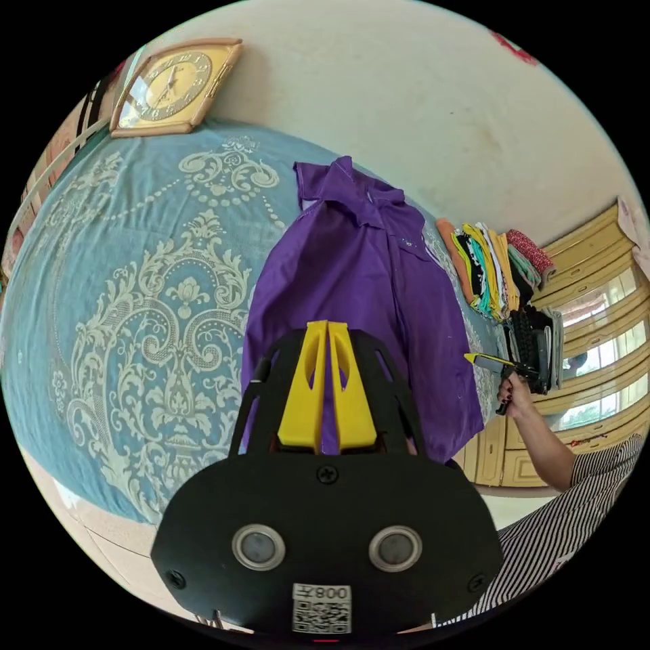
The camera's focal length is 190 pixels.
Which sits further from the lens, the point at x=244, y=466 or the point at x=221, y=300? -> point at x=221, y=300
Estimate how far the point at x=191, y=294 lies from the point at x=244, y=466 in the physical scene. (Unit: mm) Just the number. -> 223
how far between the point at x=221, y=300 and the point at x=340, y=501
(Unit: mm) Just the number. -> 235
